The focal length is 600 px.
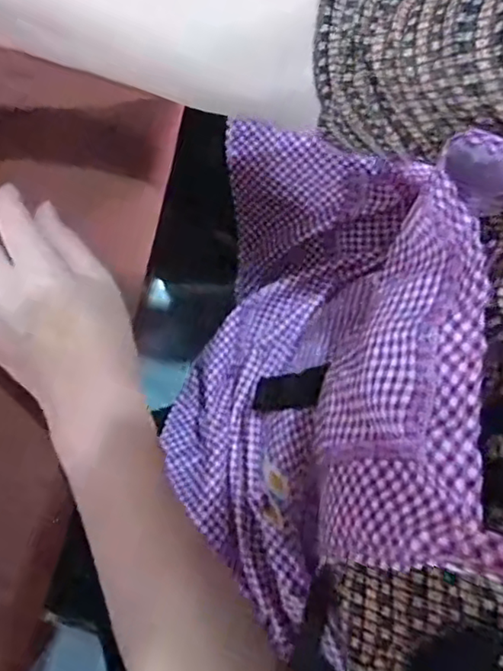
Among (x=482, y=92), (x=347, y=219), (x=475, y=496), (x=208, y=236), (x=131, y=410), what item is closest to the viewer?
(x=475, y=496)

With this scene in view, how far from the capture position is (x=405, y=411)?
0.281 meters

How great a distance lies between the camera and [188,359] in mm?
928

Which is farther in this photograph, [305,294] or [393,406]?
[305,294]

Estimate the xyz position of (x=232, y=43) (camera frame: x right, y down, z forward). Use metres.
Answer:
(-0.010, -0.167, 0.320)

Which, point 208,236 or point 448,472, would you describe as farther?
point 208,236

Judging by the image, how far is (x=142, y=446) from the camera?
0.327 m

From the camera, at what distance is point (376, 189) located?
0.480 meters

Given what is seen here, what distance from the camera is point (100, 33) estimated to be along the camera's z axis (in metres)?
0.302

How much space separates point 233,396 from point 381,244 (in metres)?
0.169

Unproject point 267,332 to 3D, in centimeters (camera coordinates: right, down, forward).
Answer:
(0.9, -0.7, 51.6)

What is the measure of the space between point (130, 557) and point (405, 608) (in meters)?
0.126

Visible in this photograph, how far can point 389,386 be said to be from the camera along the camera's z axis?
295 millimetres

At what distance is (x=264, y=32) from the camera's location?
31.7 centimetres

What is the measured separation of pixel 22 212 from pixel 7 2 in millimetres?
113

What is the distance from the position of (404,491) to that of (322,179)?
0.291m

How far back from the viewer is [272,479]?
1.463ft

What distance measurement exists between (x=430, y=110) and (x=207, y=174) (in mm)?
605

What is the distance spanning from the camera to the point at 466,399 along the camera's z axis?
0.256 metres

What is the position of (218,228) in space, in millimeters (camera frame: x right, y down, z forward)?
(-54, -169, 908)

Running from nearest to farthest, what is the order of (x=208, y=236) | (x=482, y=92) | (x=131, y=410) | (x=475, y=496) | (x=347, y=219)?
(x=475, y=496) → (x=482, y=92) → (x=131, y=410) → (x=347, y=219) → (x=208, y=236)

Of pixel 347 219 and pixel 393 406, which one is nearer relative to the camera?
pixel 393 406
